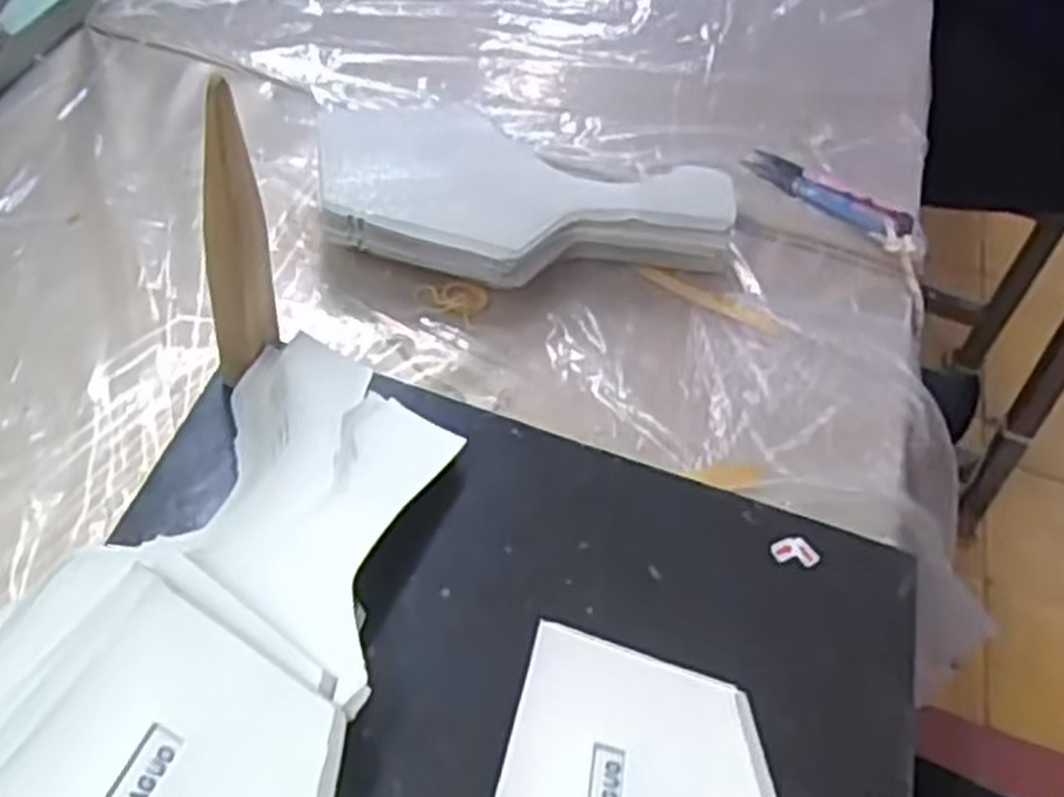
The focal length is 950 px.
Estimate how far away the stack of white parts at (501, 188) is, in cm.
50.2
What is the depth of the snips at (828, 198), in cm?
54.3
